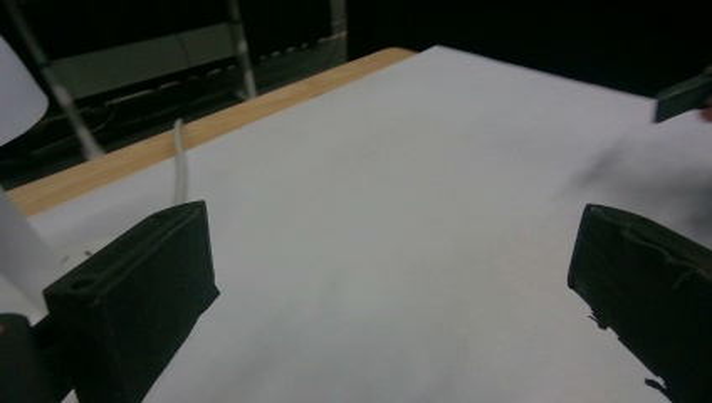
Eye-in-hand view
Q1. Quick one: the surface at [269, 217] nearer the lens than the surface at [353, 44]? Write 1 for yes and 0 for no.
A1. 1

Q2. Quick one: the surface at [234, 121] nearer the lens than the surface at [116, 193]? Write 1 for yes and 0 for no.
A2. 0

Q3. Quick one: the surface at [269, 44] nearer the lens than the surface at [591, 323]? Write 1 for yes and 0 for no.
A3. 0

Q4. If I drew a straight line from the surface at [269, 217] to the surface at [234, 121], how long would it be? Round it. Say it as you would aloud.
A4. twenty-one centimetres

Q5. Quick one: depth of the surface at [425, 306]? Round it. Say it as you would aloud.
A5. twenty-four centimetres

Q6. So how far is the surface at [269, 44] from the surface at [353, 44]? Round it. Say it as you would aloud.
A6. seventy-nine centimetres

